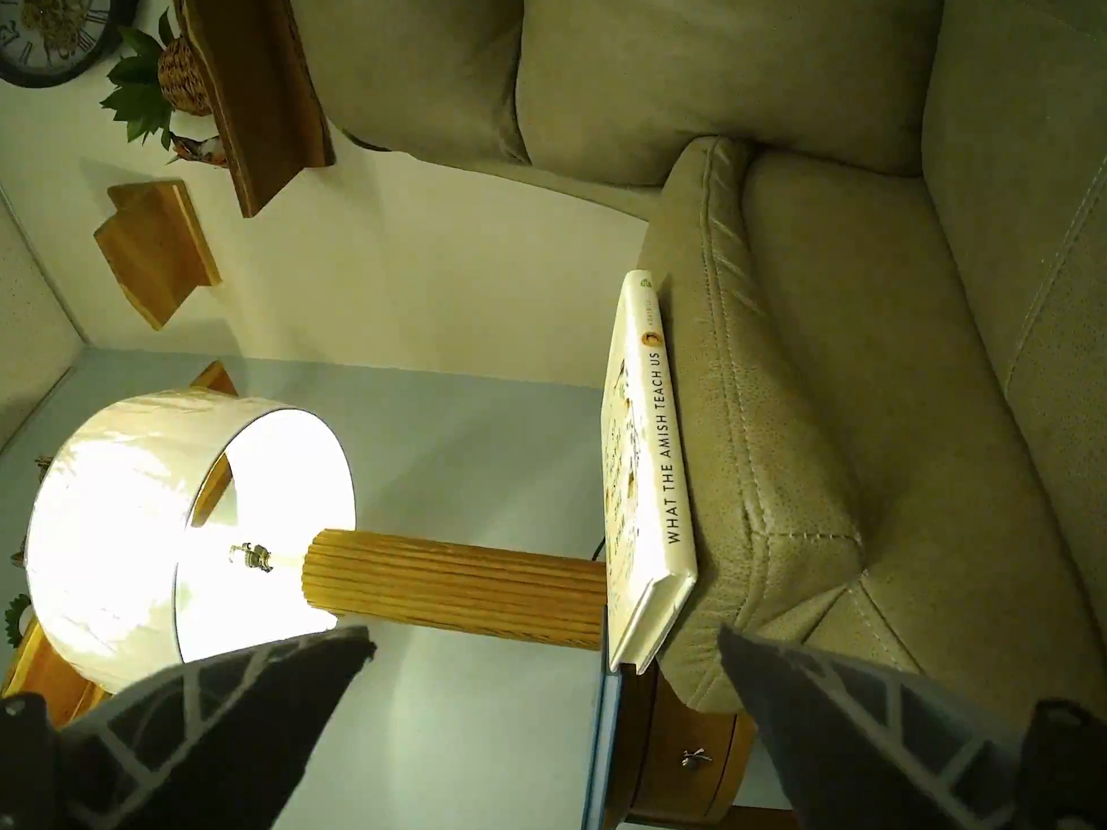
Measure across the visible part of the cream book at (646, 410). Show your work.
Actual span ~ 20.9 cm
Edge pixels: (643, 270), (652, 659)
Apparent span = sqrt((652 - 643)**2 + (659 - 270)**2) = 389 px
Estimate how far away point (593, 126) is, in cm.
49.1
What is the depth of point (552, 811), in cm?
90.2
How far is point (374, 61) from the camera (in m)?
0.528
